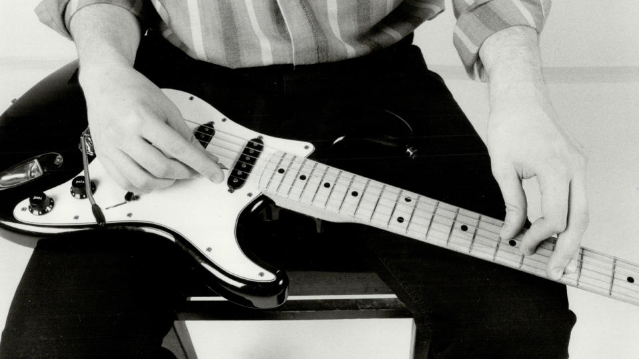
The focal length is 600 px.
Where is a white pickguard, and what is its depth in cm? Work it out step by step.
Pixel: (181, 198)
Edge pixels: (18, 219), (311, 150)
Apparent span = √((311 − 18)² + (219 − 150)²) = 301 px
Physical span ≈ 28.5 cm
Depth = focal length × physical span / apparent span = 600 × 28.5 / 301 = 56.8 cm
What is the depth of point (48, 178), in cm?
58.4
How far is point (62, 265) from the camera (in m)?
0.55
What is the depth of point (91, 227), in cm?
56.3
